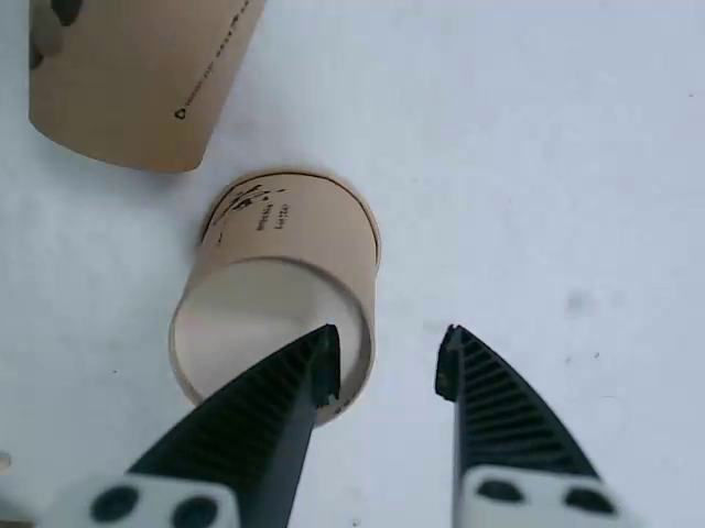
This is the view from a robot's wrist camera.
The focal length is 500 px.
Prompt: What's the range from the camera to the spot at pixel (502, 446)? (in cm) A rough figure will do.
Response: 9 centimetres.

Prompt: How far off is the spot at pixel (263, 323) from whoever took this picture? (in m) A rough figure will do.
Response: 0.15 metres.

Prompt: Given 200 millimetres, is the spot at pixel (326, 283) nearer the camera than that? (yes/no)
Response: Yes.

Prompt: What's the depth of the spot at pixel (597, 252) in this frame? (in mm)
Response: 222 millimetres.

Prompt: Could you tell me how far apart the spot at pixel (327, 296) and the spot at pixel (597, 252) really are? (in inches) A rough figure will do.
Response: 5 inches.

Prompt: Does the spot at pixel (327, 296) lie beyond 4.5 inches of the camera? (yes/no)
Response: Yes.

